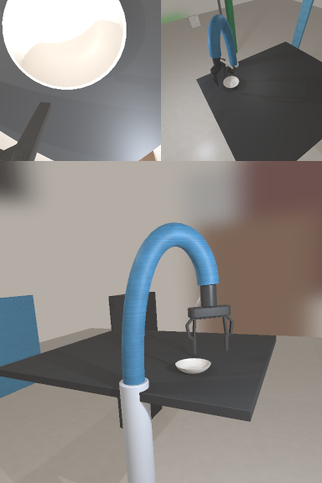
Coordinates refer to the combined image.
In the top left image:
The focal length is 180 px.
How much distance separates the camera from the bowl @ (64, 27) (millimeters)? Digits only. 181
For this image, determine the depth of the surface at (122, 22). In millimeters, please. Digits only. 150
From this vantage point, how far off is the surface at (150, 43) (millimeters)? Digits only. 183
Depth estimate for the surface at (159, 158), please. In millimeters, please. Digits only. 1601
